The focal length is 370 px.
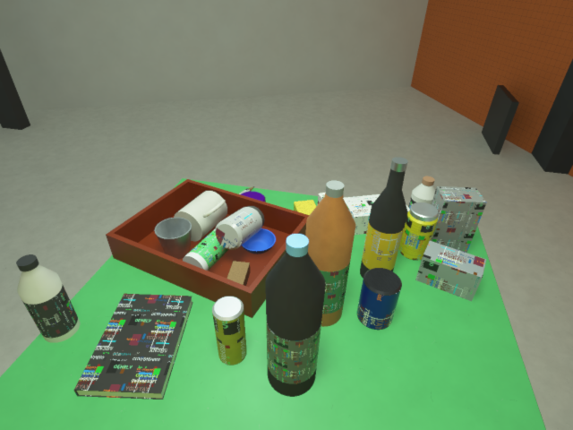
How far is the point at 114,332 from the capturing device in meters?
0.716

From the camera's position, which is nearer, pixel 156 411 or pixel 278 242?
pixel 156 411

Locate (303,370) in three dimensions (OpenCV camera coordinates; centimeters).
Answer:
(2.7, 25.1, 59.9)

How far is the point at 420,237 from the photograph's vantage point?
883 millimetres

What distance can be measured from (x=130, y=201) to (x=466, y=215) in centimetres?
220.5

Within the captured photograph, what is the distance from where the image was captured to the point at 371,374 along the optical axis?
677 mm

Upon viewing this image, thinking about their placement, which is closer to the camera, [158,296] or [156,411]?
[156,411]

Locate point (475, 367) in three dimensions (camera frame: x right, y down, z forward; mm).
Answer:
(353, 285, 691)

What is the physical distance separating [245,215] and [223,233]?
0.071m

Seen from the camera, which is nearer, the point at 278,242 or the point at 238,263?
the point at 238,263

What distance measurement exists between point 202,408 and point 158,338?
0.530 feet

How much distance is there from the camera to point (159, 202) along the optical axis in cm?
99.7

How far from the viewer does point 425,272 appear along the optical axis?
2.782 ft

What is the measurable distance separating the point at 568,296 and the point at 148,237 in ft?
6.642

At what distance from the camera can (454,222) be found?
2.947 ft

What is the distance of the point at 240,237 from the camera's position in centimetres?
83.8

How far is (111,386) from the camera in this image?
2.060 feet
